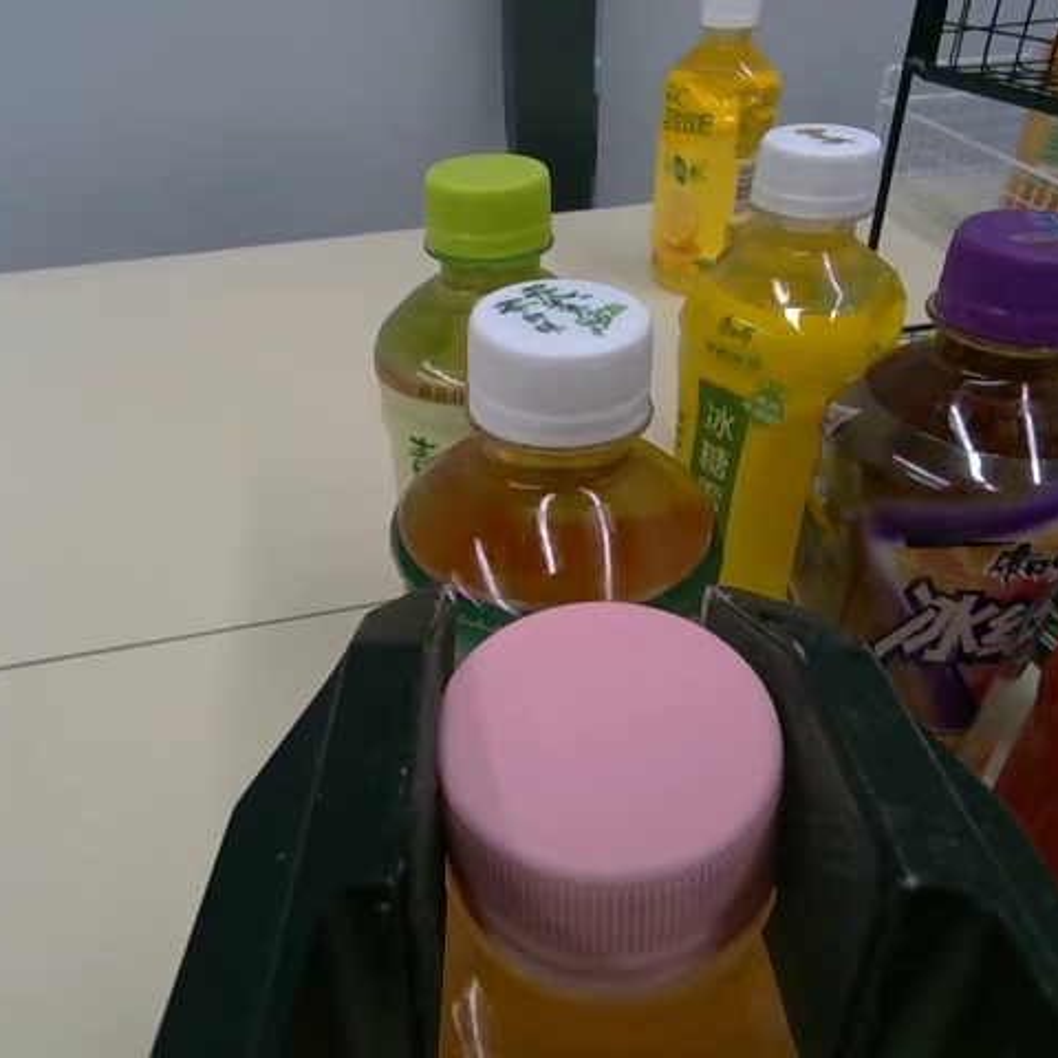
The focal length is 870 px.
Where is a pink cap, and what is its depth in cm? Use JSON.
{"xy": [616, 750], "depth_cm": 7.3}
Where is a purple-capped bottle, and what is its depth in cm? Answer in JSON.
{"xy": [977, 461], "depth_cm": 16.6}
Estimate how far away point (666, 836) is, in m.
0.07
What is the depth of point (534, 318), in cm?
13.6
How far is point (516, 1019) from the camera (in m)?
0.08
